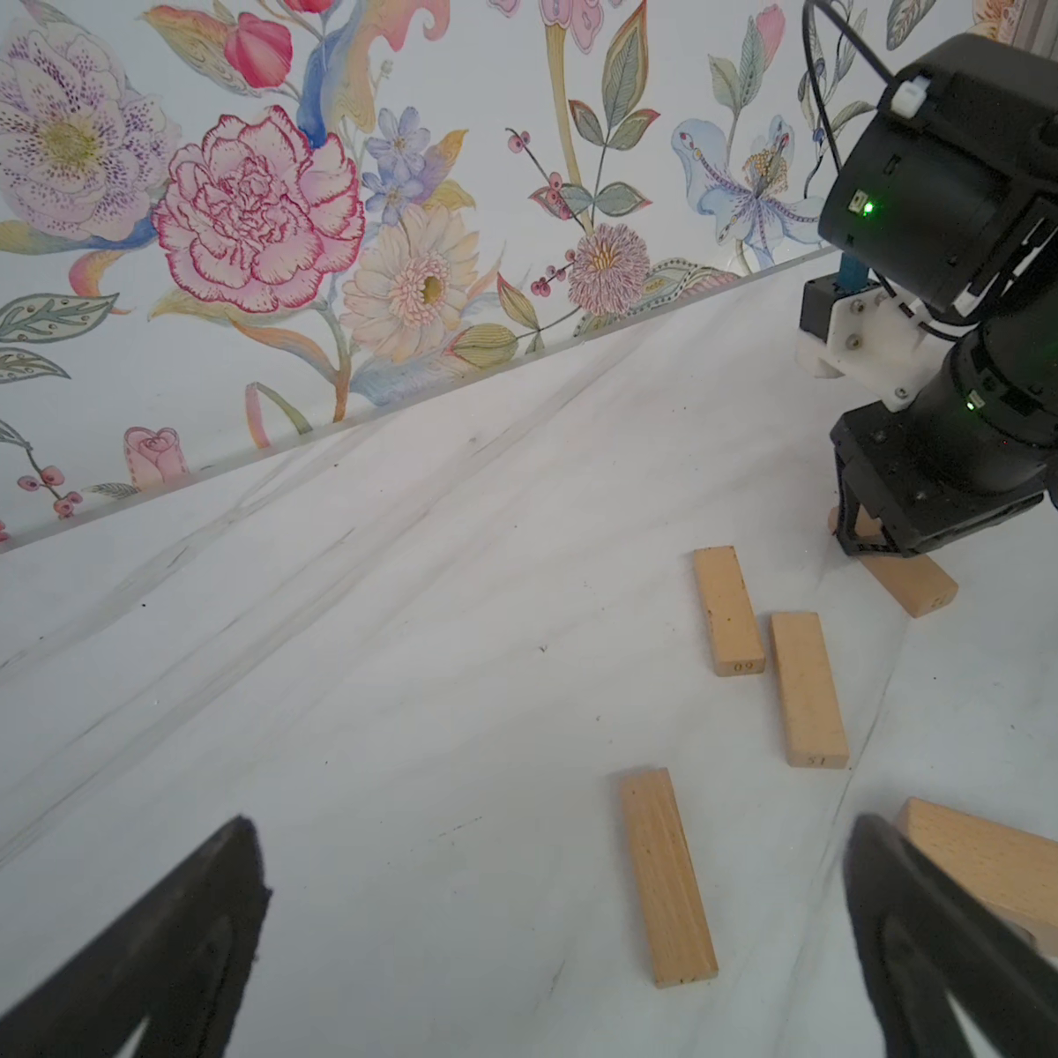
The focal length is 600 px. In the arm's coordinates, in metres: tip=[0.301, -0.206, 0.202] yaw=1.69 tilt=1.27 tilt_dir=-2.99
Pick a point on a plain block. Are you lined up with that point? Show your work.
Plain block: pixel (813, 721)
Spot straight below the gripper: (616, 1041)
Gap right in the picture ~ 0.105 m
Gap up in the picture ~ 0.106 m
Picture right, in the arm's axes = (cos(yaw), sin(yaw)) = (cos(1.69), sin(1.69)) = (-0.119, 0.993)
Picture up, in the arm's axes = (-sin(yaw), cos(yaw)) = (-0.993, -0.119)
Move = gap right * picture right + gap up * picture up = 0.105 * (-0.119, 0.993) + 0.106 * (-0.993, -0.119) = (-0.118, 0.092) m
Target = tip + move = (0.301, -0.206) + (-0.118, 0.092) = (0.183, -0.114) m
Distance to move = sqrt((-0.118)**2 + 0.092**2) = 0.150 m
Lined up (within 0.02 m)? 0.150 >= 0.02, so no
